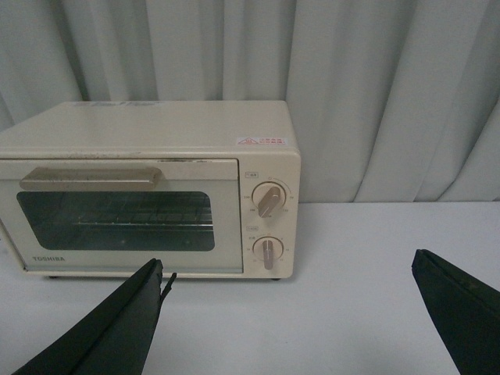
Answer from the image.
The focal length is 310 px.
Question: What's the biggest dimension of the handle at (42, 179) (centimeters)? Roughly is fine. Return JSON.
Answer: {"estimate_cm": 14}

